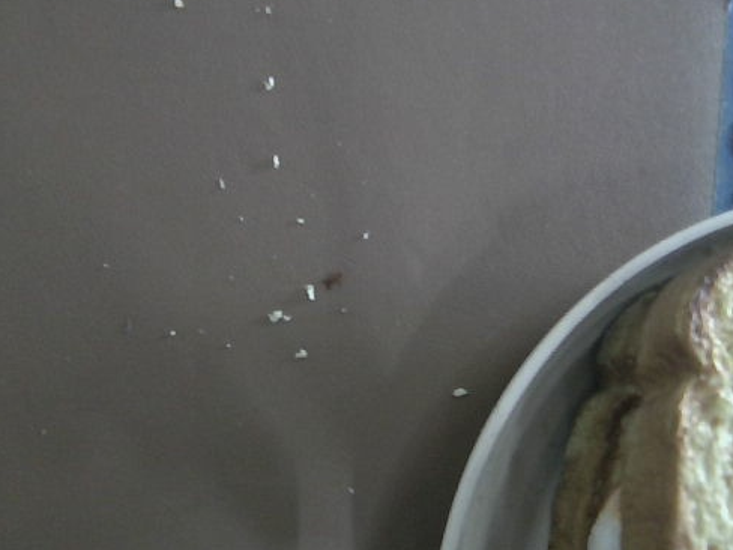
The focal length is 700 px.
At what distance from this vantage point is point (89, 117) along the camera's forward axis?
0.164 metres

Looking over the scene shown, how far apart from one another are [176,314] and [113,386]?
0.022 meters

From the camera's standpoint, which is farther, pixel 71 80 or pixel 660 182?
pixel 660 182

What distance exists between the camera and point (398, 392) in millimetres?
179

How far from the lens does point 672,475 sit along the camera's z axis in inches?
5.18

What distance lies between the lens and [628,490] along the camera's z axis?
0.470 ft

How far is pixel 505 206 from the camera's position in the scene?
0.599 feet

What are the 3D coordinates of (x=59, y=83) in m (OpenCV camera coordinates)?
(-0.071, -0.045, 0.163)

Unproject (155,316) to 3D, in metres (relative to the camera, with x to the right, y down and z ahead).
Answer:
(-0.050, 0.010, 0.168)

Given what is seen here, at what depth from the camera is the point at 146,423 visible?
16.9cm

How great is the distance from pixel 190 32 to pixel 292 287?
0.218ft

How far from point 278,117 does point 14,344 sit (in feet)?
0.267

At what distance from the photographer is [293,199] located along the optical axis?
173 mm

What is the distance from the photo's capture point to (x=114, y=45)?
0.165m

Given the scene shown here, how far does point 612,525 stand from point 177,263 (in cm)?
11.4

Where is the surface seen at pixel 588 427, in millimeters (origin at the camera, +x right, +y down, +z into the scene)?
(54, 37, 170)

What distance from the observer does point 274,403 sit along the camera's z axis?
0.174 metres

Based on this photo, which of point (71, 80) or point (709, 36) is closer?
point (71, 80)

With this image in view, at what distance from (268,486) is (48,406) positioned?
5.5cm

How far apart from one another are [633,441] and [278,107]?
0.111 m
